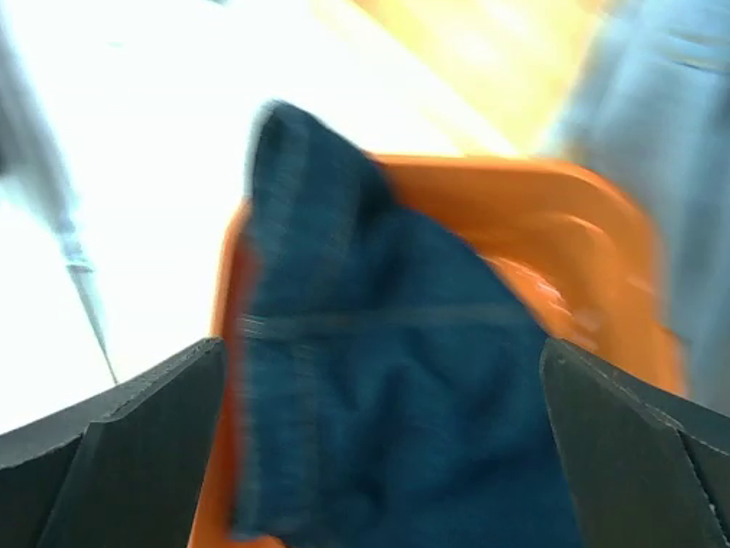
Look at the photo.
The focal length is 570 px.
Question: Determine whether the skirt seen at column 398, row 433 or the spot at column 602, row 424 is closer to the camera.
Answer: the spot at column 602, row 424

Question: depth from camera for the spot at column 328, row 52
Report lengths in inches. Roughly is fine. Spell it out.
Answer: twenty-three inches

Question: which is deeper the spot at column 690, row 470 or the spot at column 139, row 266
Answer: the spot at column 139, row 266

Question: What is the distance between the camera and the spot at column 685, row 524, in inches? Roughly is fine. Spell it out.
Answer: three inches

